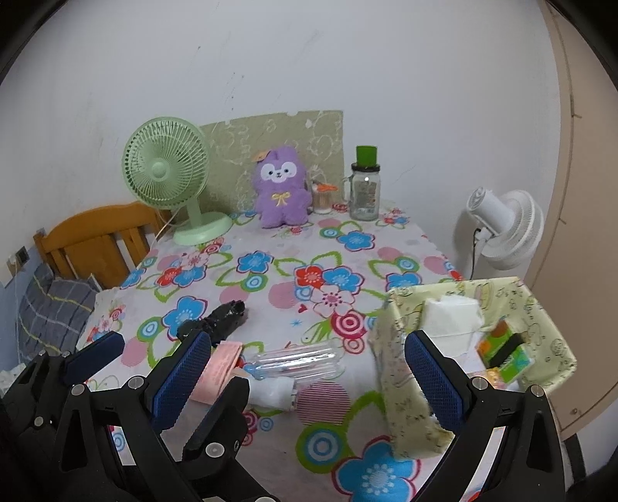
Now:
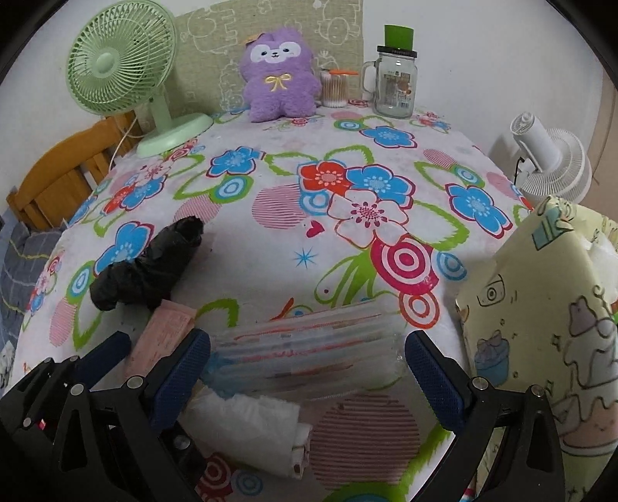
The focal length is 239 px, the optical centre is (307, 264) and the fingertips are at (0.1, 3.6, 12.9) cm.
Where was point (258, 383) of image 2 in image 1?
[274, 374]
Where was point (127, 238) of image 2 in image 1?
[187, 306]
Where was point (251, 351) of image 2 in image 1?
[271, 360]
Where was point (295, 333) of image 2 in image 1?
[291, 354]
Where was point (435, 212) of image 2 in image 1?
[373, 295]
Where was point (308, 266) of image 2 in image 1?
[298, 327]
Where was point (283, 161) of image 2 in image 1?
[285, 265]
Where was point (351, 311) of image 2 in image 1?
[318, 346]
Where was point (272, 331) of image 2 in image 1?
[281, 353]
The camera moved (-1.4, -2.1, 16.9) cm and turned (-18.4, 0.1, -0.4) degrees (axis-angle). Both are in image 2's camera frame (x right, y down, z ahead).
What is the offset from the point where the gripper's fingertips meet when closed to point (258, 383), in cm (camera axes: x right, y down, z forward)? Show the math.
Match in image 1: (274, 374)
Lens distortion: too large to triangulate
Depth ≈ 11.1 cm
Right of the camera ≈ -2.5 cm
Down from the camera ≈ 6.2 cm
From the fingertips = (right, down, depth) - fingertips = (-2.5, 6.2, 11.1) - (0.1, 3.6, 12.9) = (-2.6, 2.6, -1.8) cm
Between the fingers? no
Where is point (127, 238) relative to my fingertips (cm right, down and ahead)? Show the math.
Match in image 1: (187, 306)
Lens distortion: too large to triangulate
Depth ≈ 20.0 cm
Right of the camera ≈ -19.2 cm
Down from the camera ≈ -2.8 cm
From the fingertips = (right, down, depth) - fingertips = (-19.2, -2.8, 20.0) - (0.1, 3.6, 12.9) = (-19.3, -6.4, 7.1) cm
Between the fingers? no
